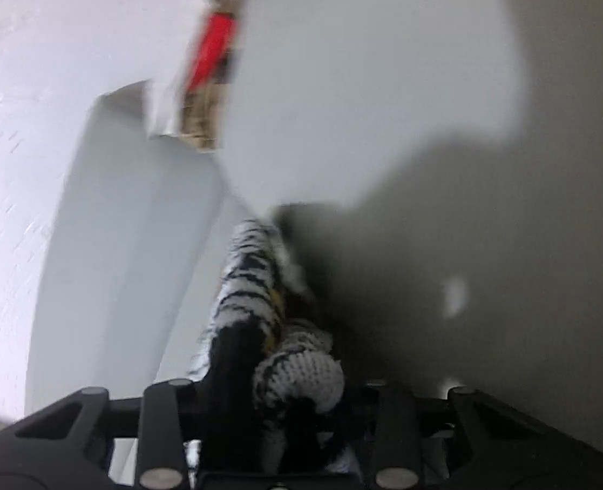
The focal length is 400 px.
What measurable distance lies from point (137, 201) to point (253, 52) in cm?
32.6

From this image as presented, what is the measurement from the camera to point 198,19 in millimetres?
379

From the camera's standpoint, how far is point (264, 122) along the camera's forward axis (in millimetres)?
316

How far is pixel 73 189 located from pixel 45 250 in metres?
0.218

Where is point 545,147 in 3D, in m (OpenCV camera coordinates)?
(0.073, -0.030, 0.103)

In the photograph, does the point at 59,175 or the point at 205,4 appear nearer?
the point at 205,4

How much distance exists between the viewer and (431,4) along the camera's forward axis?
14.9 centimetres

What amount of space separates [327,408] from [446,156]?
0.099m

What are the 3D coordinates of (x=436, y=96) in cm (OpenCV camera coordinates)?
(5.4, -5.9, 14.6)

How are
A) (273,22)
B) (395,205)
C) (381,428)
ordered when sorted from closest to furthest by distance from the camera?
(381,428)
(395,205)
(273,22)

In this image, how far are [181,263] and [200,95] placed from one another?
265 mm

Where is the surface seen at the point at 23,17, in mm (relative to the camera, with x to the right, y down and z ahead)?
(-477, -414, 499)

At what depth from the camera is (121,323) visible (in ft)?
2.036

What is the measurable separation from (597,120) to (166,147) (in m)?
0.548

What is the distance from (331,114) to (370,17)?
0.200ft

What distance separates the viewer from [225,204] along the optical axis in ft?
1.808

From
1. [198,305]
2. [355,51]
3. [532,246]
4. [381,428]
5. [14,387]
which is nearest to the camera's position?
[381,428]

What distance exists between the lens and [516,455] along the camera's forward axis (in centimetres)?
5.7

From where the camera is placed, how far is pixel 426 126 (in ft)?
0.494

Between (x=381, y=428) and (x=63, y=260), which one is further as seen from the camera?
(x=63, y=260)

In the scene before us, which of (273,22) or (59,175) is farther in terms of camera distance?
(59,175)

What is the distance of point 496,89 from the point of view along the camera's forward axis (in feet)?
0.390

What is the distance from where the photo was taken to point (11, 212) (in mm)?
635
